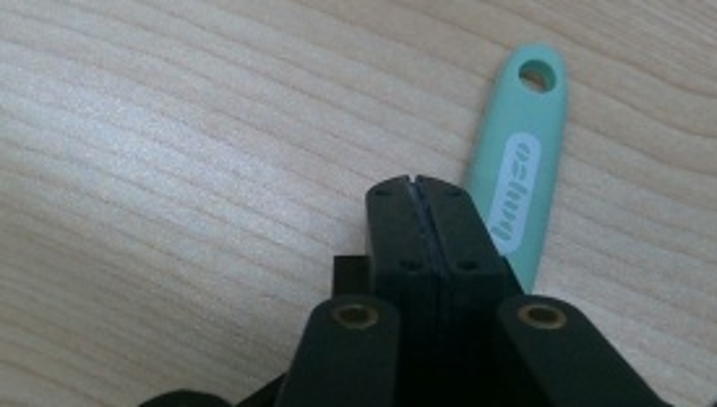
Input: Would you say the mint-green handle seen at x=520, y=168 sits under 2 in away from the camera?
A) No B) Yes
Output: A
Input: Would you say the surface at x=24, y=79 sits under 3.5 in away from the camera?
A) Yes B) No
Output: B
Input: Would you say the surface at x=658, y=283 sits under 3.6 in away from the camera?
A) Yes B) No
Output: B
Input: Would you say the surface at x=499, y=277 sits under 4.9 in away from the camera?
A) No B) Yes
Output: B
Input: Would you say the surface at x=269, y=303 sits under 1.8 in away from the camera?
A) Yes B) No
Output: B
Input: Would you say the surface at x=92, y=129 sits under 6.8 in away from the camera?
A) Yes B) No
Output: A
